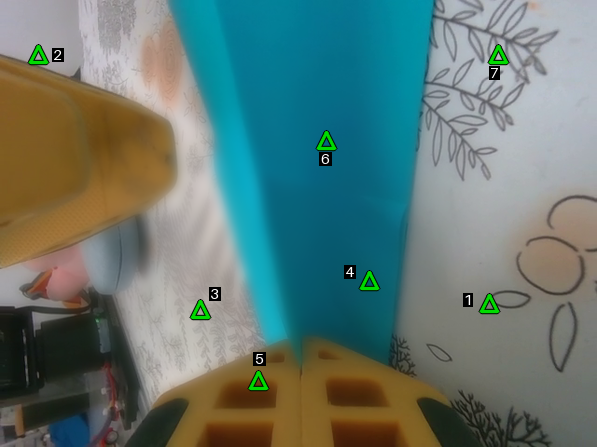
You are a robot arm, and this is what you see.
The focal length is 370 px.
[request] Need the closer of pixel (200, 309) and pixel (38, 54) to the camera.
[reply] pixel (200, 309)
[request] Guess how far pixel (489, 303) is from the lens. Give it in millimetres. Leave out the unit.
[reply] 66
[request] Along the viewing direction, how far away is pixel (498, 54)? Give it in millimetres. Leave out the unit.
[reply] 61
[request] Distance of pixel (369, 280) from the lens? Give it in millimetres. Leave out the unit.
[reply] 83
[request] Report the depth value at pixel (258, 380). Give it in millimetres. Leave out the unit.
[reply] 71
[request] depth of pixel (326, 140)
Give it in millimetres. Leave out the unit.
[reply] 77
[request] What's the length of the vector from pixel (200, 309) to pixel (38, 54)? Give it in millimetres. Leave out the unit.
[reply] 523
